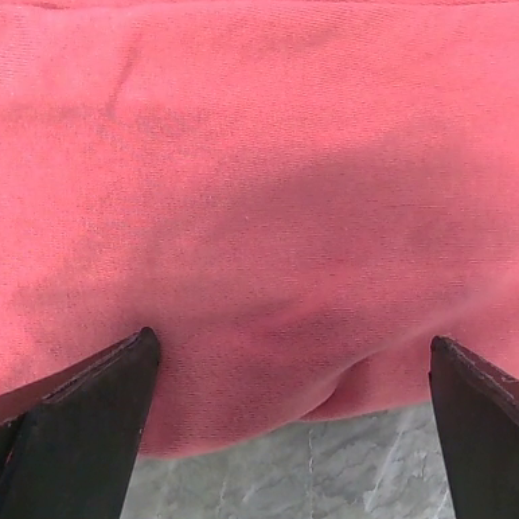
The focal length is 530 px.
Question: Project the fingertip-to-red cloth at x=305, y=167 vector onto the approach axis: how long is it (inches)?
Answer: 1.8

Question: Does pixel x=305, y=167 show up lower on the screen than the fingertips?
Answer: no

